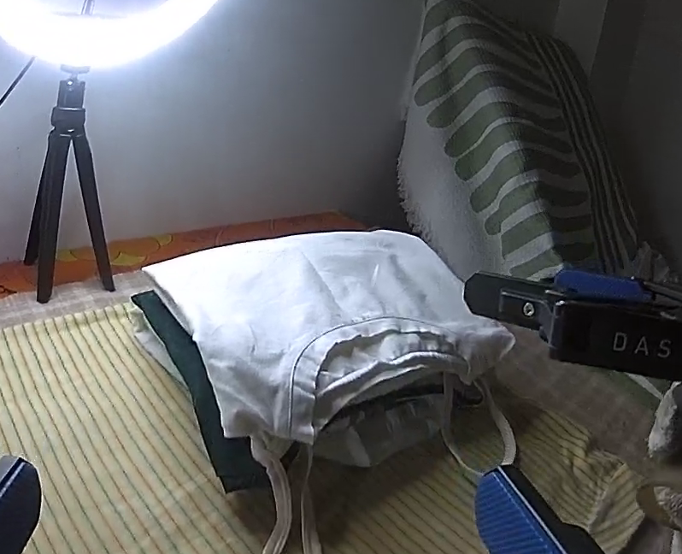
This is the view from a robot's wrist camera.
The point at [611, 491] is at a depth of 40.4 cm.
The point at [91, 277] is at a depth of 50.3 cm.
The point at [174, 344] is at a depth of 36.9 cm.
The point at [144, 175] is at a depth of 57.8 cm.
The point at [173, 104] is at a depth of 56.1 cm.
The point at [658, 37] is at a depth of 110.4 cm.
